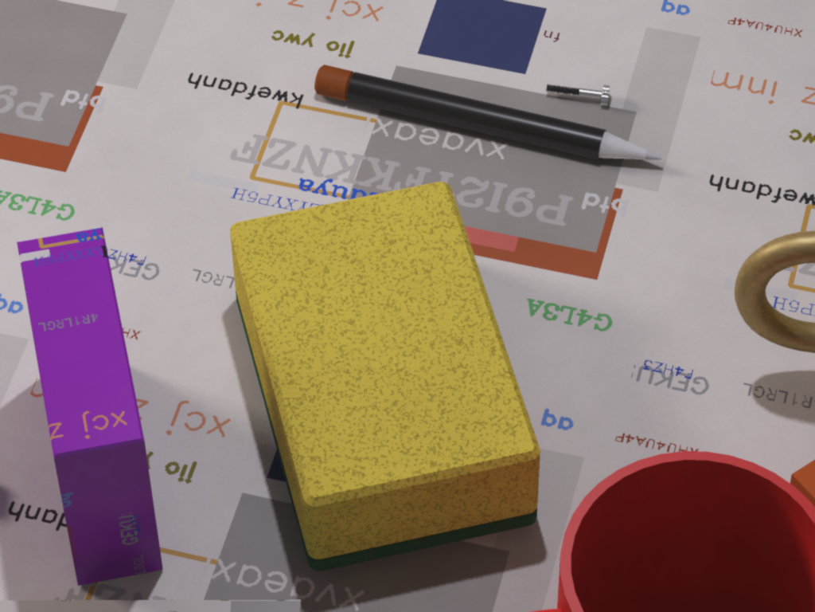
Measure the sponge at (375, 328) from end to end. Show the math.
Actual size ≈ 11.9 cm
Edge pixels: (341, 202), (434, 545)
Size in pixels = √((434 − 341)² + (545 − 202)²) = 355 px
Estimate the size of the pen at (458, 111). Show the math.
Actual size ≈ 12.5 cm
Edge pixels: (315, 78), (660, 158)
Size in pixels = √((660 − 315)² + (158 − 78)²) = 354 px
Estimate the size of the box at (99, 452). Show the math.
Actual size ≈ 10.8 cm
Edge pixels: (60, 234), (122, 577)
Size in pixels = √((122 − 60)² + (577 − 234)²) = 349 px
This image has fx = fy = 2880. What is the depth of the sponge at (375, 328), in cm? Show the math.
Distance = focal length × actual size ÷ size in pixels = 2880 × 11.9 ÷ 355 = 96.5 cm
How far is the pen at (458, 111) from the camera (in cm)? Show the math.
Distance = focal length × actual size ÷ size in pixels = 2880 × 12.5 ÷ 354 = 101.7 cm
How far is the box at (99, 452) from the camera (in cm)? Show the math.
Distance = focal length × actual size ÷ size in pixels = 2880 × 10.8 ÷ 349 = 89.1 cm
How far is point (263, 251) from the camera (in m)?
0.93
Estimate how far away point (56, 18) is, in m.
1.05
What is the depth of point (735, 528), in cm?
84.2
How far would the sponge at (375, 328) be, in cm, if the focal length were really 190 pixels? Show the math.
Distance = focal length × actual size ÷ size in pixels = 190 × 11.9 ÷ 355 = 6.4 cm
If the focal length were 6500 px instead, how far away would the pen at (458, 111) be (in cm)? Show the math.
Distance = focal length × actual size ÷ size in pixels = 6500 × 12.5 ÷ 354 = 229.5 cm
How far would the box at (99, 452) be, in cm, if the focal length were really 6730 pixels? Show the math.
Distance = focal length × actual size ÷ size in pixels = 6730 × 10.8 ÷ 349 = 208.3 cm
